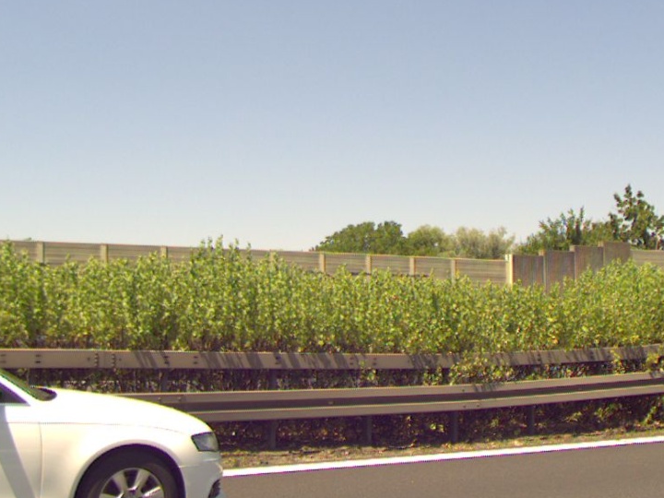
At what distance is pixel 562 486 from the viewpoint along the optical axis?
783cm

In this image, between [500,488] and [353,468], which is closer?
[500,488]

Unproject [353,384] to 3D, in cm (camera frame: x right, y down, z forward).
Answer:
(26, 153, 1057)

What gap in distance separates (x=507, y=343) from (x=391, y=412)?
179 cm

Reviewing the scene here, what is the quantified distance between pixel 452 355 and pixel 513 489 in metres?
3.83

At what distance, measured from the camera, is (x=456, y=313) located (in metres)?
11.8

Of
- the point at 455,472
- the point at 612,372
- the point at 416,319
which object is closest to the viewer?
the point at 455,472

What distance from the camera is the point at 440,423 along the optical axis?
11.9 meters

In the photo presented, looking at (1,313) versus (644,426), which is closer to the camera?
(1,313)

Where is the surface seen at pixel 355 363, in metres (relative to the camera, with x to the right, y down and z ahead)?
(0.32, 1.47, 11.93)

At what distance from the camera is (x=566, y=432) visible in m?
11.5

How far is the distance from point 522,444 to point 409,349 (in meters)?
1.79

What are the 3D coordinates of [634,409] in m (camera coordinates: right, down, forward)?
(4.56, 2.33, 13.53)

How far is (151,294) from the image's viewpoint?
9863mm

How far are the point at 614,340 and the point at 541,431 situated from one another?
213cm

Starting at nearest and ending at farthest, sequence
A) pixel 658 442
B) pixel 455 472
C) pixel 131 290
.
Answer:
pixel 455 472 < pixel 131 290 < pixel 658 442

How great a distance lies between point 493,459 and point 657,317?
5612 millimetres

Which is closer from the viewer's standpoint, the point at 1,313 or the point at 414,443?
the point at 1,313

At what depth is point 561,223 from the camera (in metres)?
44.1

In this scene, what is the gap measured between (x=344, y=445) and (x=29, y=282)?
3.89m

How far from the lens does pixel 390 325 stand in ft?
37.0

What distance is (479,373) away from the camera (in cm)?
1187

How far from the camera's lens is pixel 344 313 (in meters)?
10.9
